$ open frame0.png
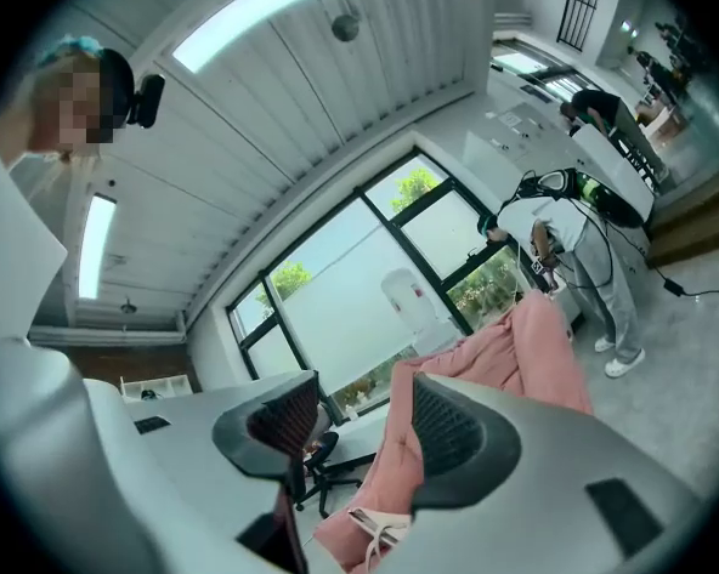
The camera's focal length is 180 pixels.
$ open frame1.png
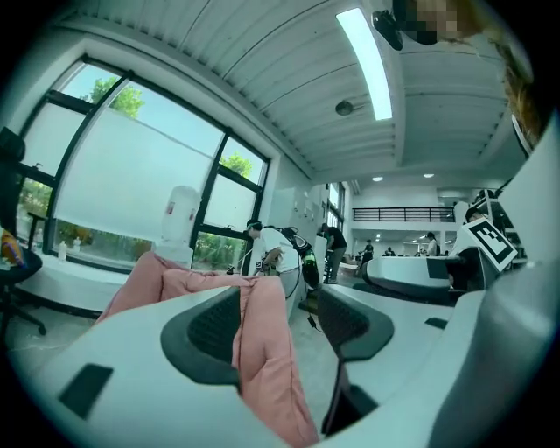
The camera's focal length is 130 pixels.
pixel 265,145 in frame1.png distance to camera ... 2.2 meters
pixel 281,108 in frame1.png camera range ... 1.7 meters
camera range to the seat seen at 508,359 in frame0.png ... 0.4 meters
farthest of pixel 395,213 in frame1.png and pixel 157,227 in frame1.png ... pixel 395,213 in frame1.png
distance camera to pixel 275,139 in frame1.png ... 2.1 meters
